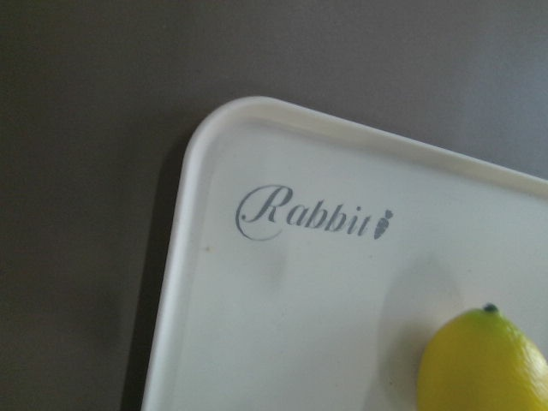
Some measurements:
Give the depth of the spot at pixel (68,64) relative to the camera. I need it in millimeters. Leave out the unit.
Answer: 152
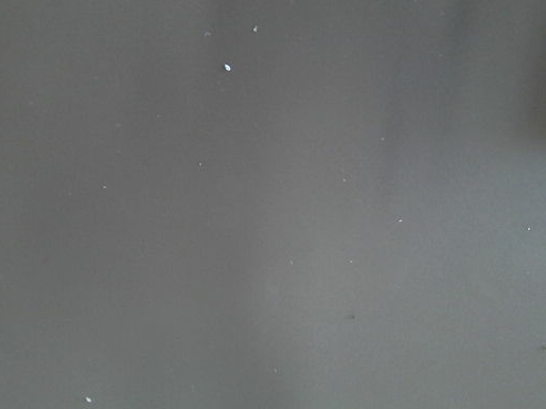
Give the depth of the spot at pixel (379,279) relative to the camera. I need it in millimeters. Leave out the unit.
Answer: 265
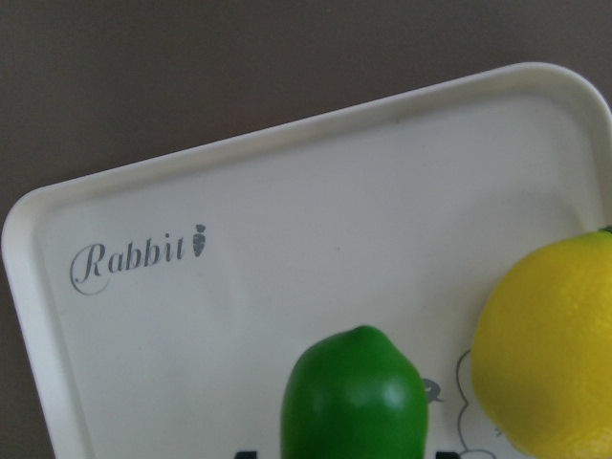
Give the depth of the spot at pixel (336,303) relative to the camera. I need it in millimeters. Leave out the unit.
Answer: 221
